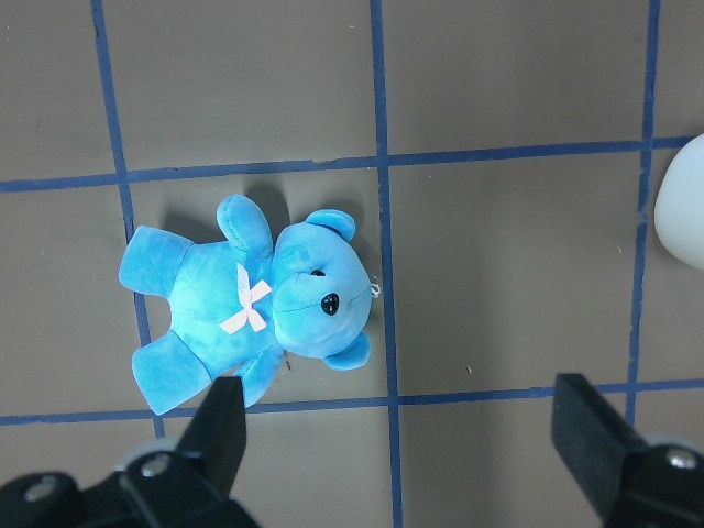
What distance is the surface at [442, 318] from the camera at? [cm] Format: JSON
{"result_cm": 48.4}
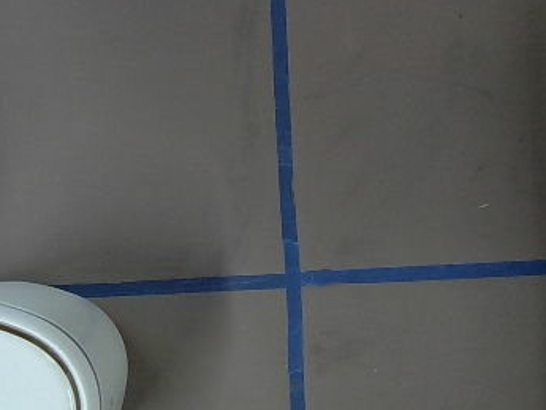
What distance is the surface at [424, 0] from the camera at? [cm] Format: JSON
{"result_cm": 48.6}
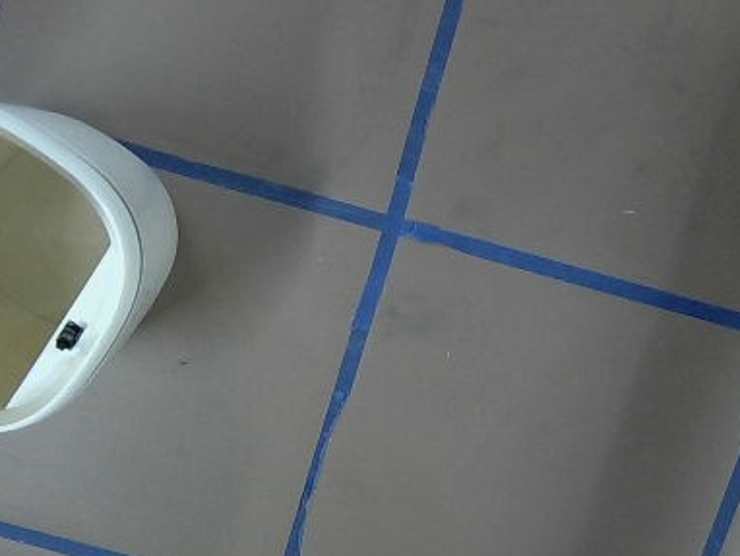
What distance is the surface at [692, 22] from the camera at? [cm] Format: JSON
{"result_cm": 48.4}
